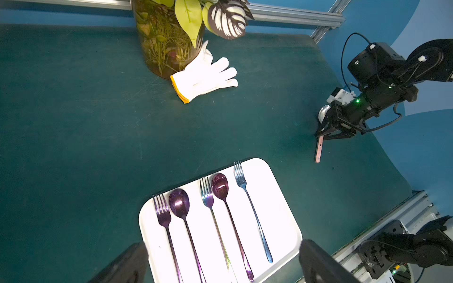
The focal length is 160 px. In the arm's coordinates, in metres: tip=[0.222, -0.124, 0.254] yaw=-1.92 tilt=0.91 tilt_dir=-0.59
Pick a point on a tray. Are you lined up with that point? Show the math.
Tray: pixel (280, 228)
Spot straight below the gripper: (188, 230)
Error right in the image ≈ 0.208 m
Error up in the image ≈ 0.000 m
Image right, in the arm's axes = (cos(yaw), sin(yaw)) = (cos(-1.92), sin(-1.92)) = (-0.342, -0.940)
Image up, in the arm's axes = (-sin(yaw), cos(yaw)) = (0.940, -0.342)
Move = error right × image right + error up × image up = 0.208 × (-0.342, -0.940) + 0.000 × (0.940, -0.342) = (-0.071, -0.196) m
New position = tip + move = (0.222, -0.124) + (-0.071, -0.196) = (0.151, -0.320) m
Distance to move = √((-0.071)² + (-0.196)²) = 0.208 m
Lined up (within 0.02 m)? 0.208 ≥ 0.02, so no
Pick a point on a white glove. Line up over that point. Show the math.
White glove: pixel (202, 78)
Spot straight below the gripper: (188, 230)
Error right in the image ≈ 0.006 m
Error up in the image ≈ 0.338 m
Image right, in the arm's axes = (cos(yaw), sin(yaw)) = (cos(-1.92), sin(-1.92)) = (-0.342, -0.940)
Image up, in the arm's axes = (-sin(yaw), cos(yaw)) = (0.940, -0.342)
Move = error right × image right + error up × image up = 0.006 × (-0.342, -0.940) + 0.338 × (0.940, -0.342) = (0.316, -0.121) m
New position = tip + move = (0.222, -0.124) + (0.316, -0.121) = (0.538, -0.245) m
Distance to move = √(0.316² + (-0.121)²) = 0.338 m
Lined up to begin with (within 0.02 m)? 0.338 ≥ 0.02, so no
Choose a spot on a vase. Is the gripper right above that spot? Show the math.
Vase: pixel (169, 49)
Spot straight below the gripper: (188, 230)
Error right in the image ≈ -0.075 m
Error up in the image ≈ 0.335 m
Image right, in the arm's axes = (cos(yaw), sin(yaw)) = (cos(-1.92), sin(-1.92)) = (-0.342, -0.940)
Image up, in the arm's axes = (-sin(yaw), cos(yaw)) = (0.940, -0.342)
Move = error right × image right + error up × image up = -0.075 × (-0.342, -0.940) + 0.335 × (0.940, -0.342) = (0.341, -0.044) m
New position = tip + move = (0.222, -0.124) + (0.341, -0.044) = (0.563, -0.168) m
Distance to move = √(0.341² + (-0.044)²) = 0.344 m
Lined up (within 0.02 m)? 0.344 ≥ 0.02, so no
